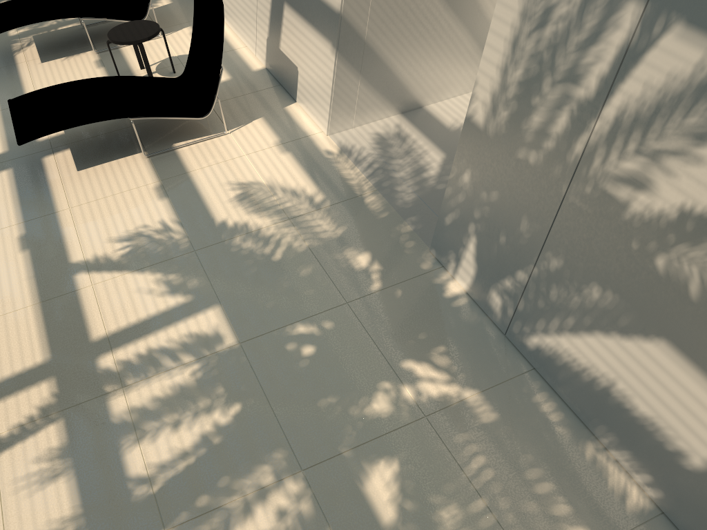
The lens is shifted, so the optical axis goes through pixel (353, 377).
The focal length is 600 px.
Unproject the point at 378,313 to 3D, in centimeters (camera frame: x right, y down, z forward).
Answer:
(17, -45, 427)

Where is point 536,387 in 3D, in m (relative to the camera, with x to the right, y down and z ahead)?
(1.15, 0.07, 3.78)

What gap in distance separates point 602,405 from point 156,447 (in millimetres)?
2641

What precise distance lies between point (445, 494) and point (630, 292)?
144 centimetres

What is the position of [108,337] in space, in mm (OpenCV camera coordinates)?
(-1748, -279, 4286)

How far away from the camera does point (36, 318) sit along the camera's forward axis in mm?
4445

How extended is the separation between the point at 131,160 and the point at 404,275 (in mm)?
3082

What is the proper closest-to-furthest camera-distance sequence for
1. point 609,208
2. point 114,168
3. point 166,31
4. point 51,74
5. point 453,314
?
1. point 609,208
2. point 453,314
3. point 114,168
4. point 51,74
5. point 166,31

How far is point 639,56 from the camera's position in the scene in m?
2.74

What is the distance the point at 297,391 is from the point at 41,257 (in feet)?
8.62

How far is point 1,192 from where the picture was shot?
552 cm

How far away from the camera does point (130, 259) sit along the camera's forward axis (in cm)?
481

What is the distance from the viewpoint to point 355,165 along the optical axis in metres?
5.46

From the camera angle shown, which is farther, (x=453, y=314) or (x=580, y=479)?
(x=453, y=314)

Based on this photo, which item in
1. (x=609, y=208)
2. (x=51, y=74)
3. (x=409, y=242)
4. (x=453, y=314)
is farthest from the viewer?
(x=51, y=74)

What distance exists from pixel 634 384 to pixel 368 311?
6.02 feet

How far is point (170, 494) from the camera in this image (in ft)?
11.3

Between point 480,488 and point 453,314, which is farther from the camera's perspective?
point 453,314

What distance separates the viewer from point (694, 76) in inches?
100

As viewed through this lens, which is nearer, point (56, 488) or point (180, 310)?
point (56, 488)

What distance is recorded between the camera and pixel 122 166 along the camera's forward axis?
5.68 m

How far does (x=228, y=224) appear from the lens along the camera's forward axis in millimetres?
5023

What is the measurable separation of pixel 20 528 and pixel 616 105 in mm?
3842
